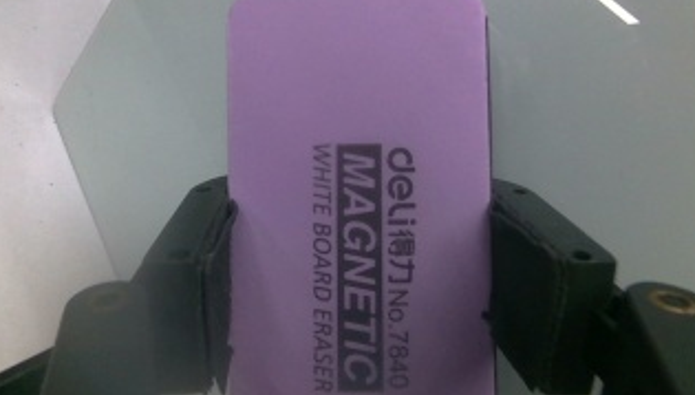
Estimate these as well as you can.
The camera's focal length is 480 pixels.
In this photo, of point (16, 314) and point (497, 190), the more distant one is point (16, 314).
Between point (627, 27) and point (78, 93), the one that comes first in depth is point (627, 27).
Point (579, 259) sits 7 cm from the camera.
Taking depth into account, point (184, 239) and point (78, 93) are 17 cm apart.
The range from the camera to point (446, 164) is 9 cm.
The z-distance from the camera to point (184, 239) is 8 cm.
